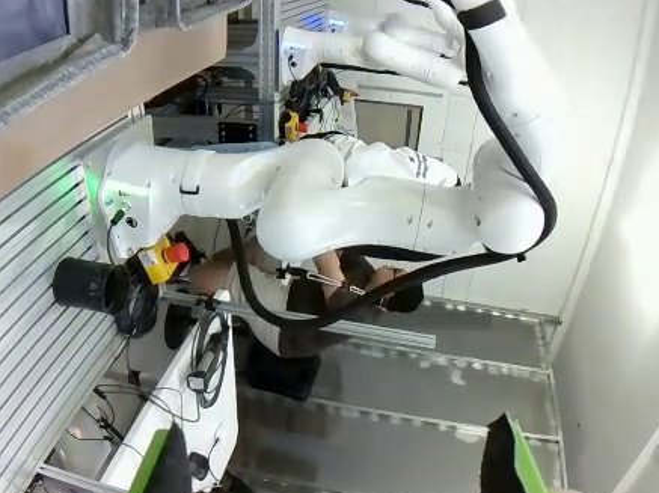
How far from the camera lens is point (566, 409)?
3.391m

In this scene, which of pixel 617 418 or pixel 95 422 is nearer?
pixel 95 422

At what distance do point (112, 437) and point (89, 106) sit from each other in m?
0.667

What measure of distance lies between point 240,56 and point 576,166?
252.2 centimetres

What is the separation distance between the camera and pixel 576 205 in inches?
140.99

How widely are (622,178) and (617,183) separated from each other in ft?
0.237

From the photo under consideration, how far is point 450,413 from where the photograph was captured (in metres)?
3.277

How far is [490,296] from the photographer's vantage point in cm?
407.7

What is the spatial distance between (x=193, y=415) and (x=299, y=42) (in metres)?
1.356

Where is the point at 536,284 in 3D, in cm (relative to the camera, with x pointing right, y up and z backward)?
(157.3, -26.5, -395.2)

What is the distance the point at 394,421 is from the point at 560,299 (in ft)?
5.665

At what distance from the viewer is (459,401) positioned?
335.5cm

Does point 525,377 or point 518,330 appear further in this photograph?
point 518,330

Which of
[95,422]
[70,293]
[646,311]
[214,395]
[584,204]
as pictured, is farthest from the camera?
[584,204]

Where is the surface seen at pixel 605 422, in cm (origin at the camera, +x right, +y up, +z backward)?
(160.1, -97.8, -275.0)

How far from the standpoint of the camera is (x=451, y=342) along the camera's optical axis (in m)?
3.794

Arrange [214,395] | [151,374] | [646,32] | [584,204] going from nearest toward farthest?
[151,374] → [214,395] → [646,32] → [584,204]

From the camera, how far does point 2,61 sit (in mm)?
419

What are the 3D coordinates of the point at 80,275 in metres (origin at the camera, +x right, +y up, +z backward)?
(-0.390, -0.040, -0.796)

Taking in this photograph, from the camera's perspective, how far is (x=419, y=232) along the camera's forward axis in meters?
0.786

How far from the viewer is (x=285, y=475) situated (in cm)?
285.8

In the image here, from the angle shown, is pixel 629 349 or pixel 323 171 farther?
pixel 629 349

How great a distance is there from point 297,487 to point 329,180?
2.426 metres
